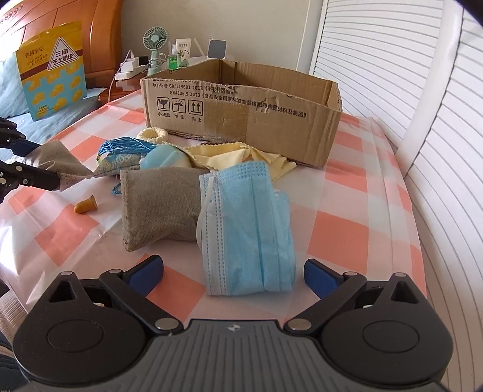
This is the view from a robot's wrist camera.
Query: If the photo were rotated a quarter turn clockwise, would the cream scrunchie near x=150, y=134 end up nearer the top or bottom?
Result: top
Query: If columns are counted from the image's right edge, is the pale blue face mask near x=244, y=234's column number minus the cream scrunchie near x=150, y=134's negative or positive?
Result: negative
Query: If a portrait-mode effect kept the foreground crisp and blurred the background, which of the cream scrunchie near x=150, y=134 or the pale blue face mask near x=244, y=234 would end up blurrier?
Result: the cream scrunchie
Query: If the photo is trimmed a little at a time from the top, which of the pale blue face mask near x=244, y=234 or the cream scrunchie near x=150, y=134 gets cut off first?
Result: the cream scrunchie
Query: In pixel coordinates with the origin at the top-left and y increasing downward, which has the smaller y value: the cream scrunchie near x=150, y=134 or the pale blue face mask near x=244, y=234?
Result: the cream scrunchie
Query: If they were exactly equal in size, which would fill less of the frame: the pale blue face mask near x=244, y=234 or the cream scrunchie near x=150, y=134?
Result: the cream scrunchie
